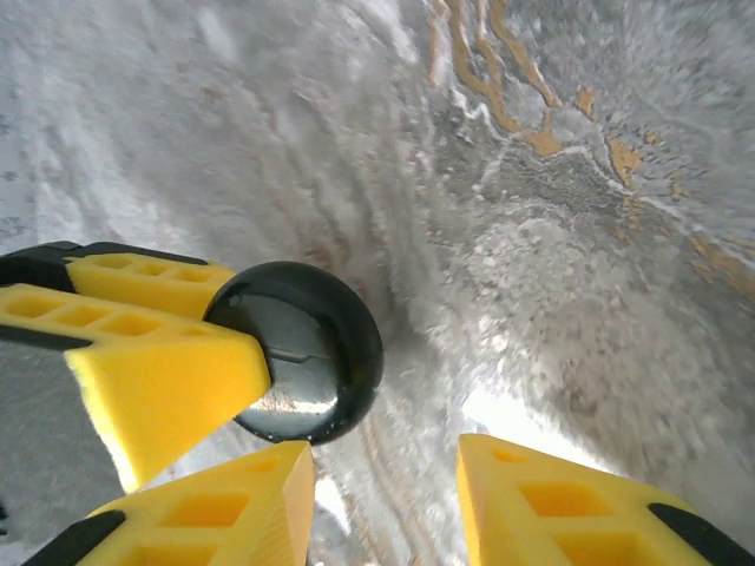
(1) Would the case at pixel <309, 351> remain out ahead of the end effector after it moves 40 mm forward?
a) Yes
b) No
Solution: b)
(2) Left or right: which way must the jaws travel to line up with the case at pixel <309, 351>?
a) left
b) right
Solution: a)
(3) Relative to the claw's center line in the wrist camera, how far up or down is the case at pixel <309, 351>?
Solution: up by 10 mm
